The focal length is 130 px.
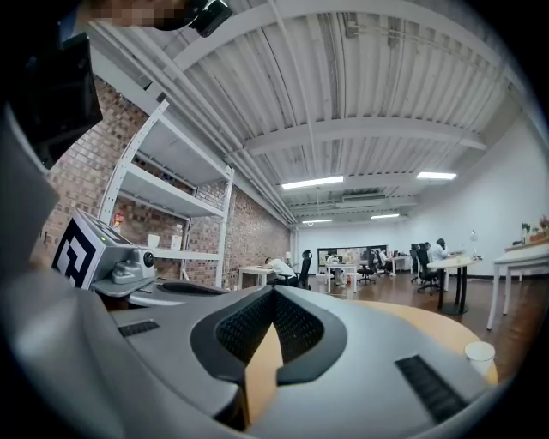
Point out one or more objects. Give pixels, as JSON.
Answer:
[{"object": "white cup", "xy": [478, 356]}]

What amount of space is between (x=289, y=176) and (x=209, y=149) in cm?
184.7

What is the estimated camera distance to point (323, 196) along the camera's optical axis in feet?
12.863

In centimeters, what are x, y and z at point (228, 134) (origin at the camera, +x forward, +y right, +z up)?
(144.3, -59.8, 110.3)

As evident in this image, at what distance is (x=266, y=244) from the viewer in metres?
3.509

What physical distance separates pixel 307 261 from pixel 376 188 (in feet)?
9.904

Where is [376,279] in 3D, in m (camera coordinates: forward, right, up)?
(3.447, 3.386, -2.002)

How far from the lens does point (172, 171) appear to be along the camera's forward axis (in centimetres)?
113.9

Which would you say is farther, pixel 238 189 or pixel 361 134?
pixel 238 189

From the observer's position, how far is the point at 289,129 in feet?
5.559

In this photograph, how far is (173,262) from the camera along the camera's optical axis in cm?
117.2

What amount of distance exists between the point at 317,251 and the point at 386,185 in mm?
3312

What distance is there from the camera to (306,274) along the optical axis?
2130mm

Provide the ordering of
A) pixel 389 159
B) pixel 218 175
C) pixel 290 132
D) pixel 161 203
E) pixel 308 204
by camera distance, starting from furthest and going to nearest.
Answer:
pixel 308 204, pixel 389 159, pixel 290 132, pixel 218 175, pixel 161 203

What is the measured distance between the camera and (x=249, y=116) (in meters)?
1.550

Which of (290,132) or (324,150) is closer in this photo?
(290,132)

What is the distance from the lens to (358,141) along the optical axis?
1782 mm

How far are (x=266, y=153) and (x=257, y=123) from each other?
2.099 feet
